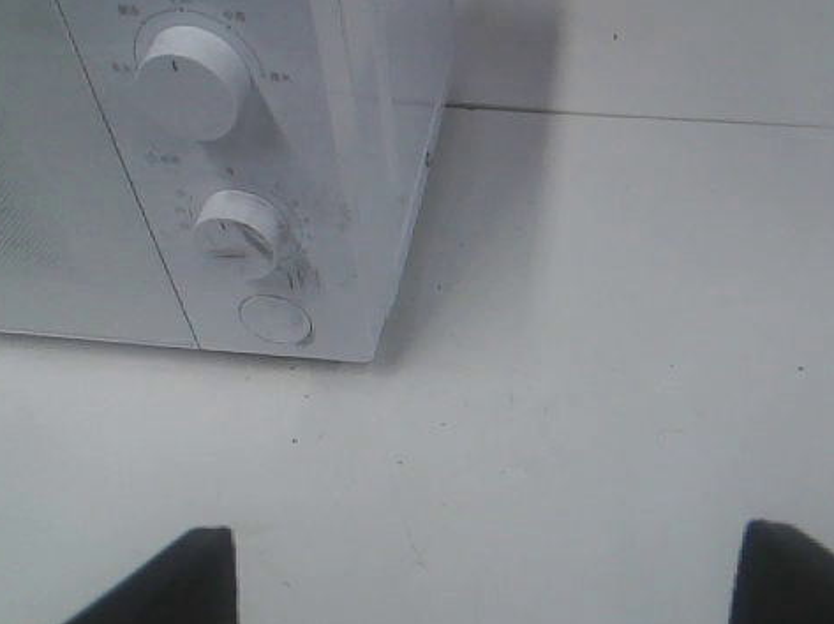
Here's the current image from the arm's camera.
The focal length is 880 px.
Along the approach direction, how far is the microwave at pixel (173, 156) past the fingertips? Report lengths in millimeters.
Around 267 mm to go.

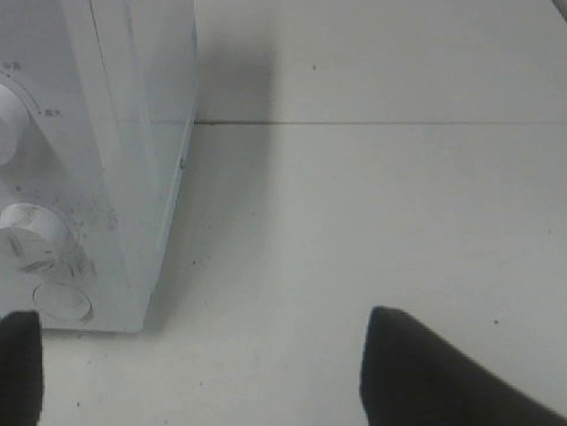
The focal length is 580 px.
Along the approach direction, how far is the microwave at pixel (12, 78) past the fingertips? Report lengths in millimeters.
Around 153 mm to go.

